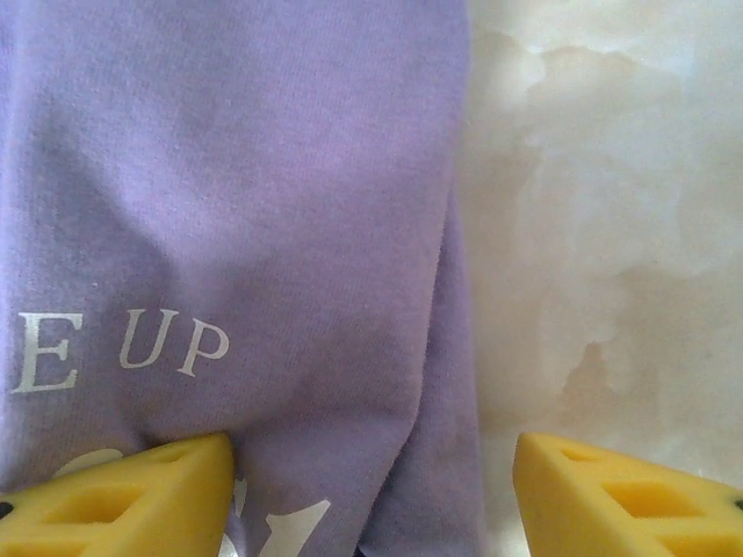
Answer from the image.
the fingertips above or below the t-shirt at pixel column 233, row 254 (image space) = below
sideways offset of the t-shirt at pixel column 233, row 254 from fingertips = left by 24mm
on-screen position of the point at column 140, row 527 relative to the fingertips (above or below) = below
